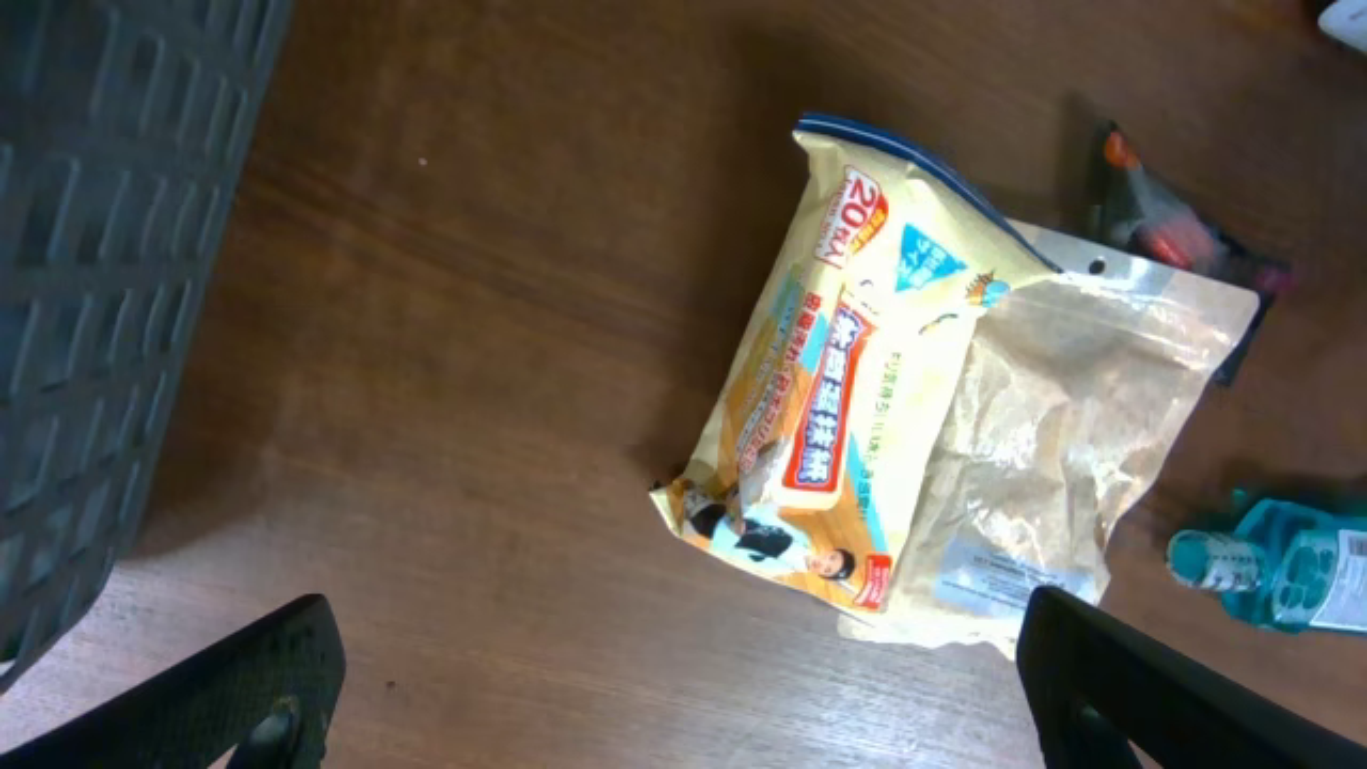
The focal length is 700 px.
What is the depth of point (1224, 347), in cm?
34.3
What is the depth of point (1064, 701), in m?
0.085
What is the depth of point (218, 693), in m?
0.071
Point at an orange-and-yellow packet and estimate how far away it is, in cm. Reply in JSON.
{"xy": [791, 500], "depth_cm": 29.9}
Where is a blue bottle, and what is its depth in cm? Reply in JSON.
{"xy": [1284, 569], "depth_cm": 35.3}
